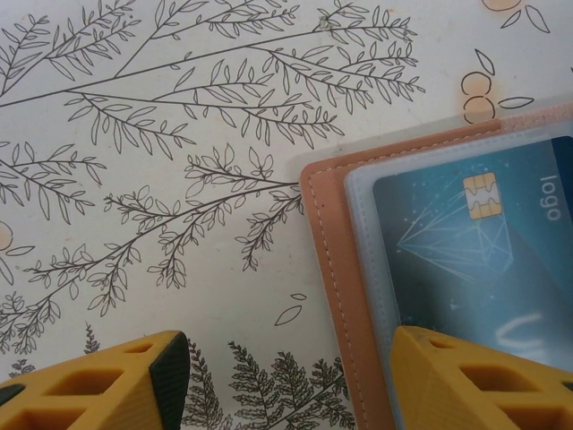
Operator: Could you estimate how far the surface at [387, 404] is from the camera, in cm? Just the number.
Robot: 10.0
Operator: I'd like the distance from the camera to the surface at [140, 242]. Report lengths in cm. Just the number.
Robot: 10.6
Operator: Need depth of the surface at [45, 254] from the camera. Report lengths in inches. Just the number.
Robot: 4.2
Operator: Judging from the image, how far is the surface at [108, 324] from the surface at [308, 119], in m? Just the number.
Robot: 0.086
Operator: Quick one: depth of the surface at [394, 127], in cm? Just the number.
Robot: 10.6
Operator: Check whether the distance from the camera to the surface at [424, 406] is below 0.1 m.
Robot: yes
